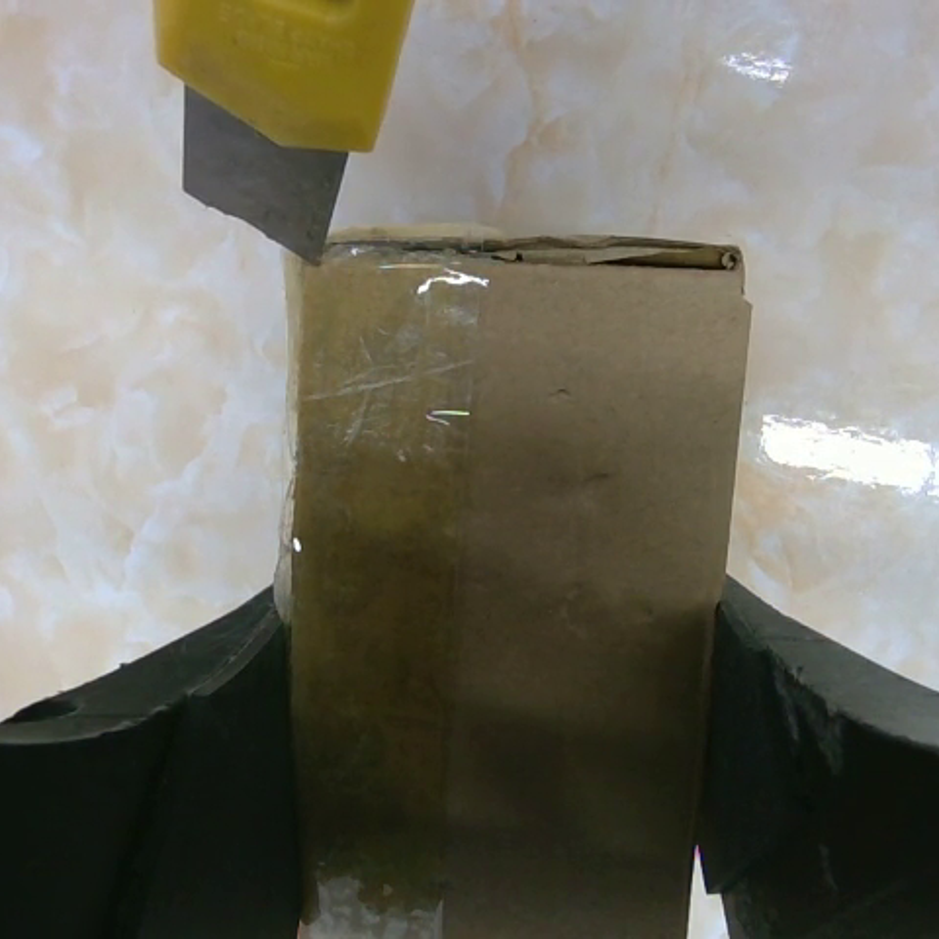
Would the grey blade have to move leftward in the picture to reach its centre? no
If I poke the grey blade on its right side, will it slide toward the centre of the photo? no
